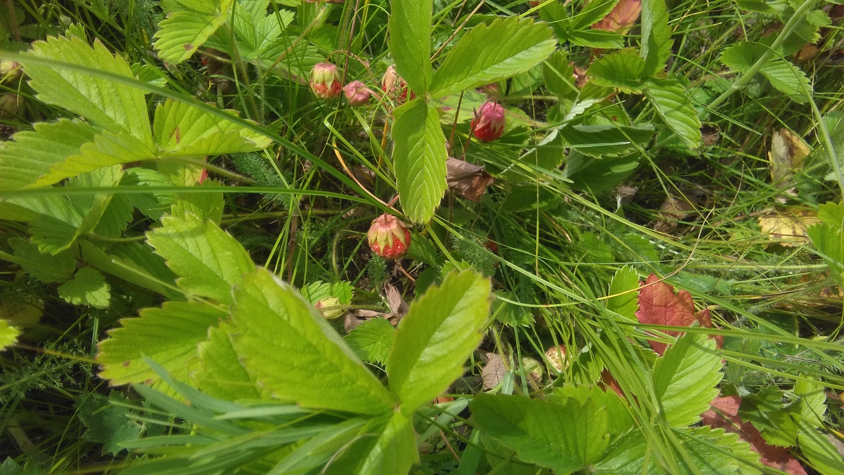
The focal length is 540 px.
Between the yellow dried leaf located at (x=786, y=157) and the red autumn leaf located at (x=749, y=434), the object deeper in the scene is the yellow dried leaf.
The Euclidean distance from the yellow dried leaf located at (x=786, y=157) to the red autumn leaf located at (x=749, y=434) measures 14 cm.
